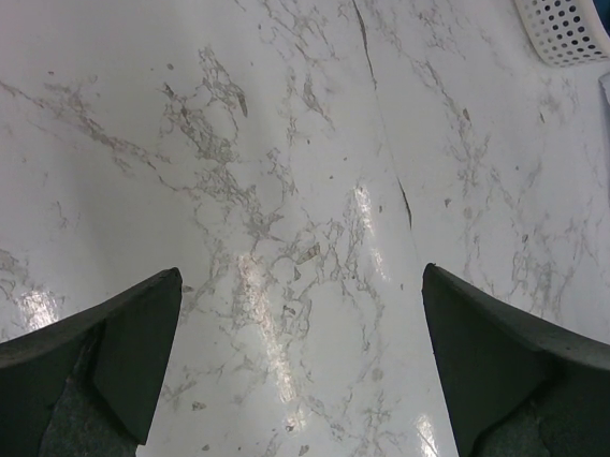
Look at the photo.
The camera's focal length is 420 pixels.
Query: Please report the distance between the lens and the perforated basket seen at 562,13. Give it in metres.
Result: Somewhere near 0.453 metres.
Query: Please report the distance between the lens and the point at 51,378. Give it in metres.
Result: Somewhere near 0.073 metres.
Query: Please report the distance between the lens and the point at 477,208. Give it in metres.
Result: Somewhere near 0.455 metres.
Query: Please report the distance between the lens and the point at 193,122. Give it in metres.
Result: Somewhere near 0.323 metres.
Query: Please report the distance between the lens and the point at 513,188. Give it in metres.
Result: Somewhere near 0.482 metres.
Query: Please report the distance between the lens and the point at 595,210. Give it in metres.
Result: Somewhere near 0.554 metres.
